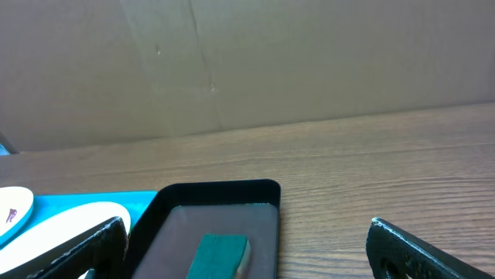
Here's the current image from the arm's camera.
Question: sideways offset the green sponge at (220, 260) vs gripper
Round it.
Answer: Left by 3 centimeters

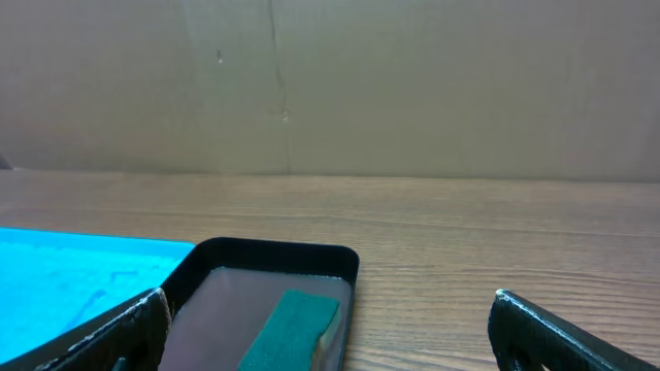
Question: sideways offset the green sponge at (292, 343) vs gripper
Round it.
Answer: Left by 3 centimeters

